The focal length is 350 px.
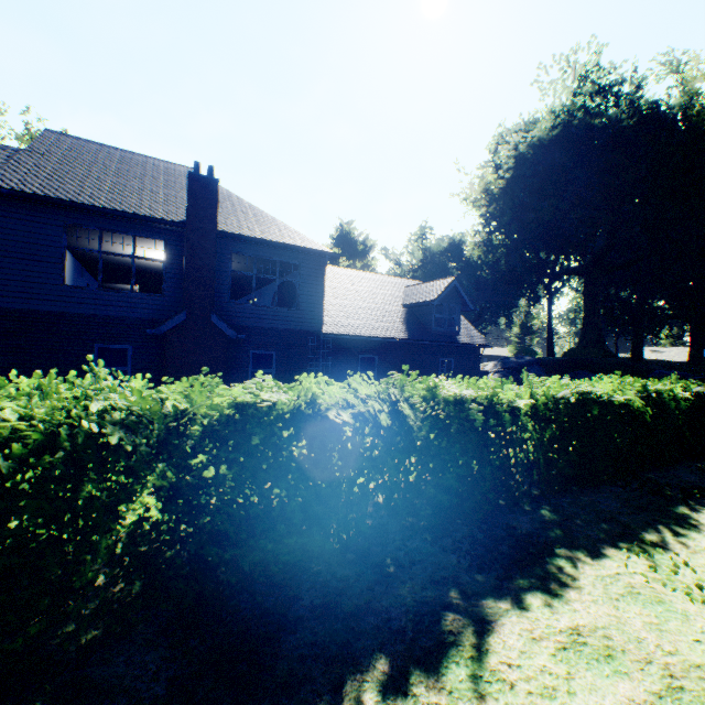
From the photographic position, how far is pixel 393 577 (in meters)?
4.41

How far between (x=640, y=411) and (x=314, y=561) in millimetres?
9634

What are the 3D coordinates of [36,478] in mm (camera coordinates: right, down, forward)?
(-2992, 1196, 3342)

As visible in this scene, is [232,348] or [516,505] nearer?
[516,505]

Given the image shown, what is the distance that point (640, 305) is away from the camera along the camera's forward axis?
27.5 metres

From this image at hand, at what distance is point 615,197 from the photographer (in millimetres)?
30734

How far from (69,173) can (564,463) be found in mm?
17483

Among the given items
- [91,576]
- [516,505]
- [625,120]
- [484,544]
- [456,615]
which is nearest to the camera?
[91,576]

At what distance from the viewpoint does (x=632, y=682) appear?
315cm

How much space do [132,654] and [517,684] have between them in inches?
143

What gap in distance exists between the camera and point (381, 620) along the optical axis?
377 cm

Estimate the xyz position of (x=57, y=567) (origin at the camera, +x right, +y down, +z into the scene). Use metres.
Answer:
(-2.95, 2.15, 3.53)

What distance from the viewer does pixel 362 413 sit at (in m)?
5.34

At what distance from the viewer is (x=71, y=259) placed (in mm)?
16750

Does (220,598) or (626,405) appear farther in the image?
(626,405)

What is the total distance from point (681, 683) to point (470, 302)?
17.6 metres

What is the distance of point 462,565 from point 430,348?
1439cm

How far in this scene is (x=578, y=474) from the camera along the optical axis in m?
7.94

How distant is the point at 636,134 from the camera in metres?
30.9

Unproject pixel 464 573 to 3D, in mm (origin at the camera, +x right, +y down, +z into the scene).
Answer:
(1448, 2861, 4566)

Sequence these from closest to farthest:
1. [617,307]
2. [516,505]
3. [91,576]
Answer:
[91,576]
[516,505]
[617,307]

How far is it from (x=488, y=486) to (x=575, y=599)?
201 cm

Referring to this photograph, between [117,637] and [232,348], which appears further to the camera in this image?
[232,348]
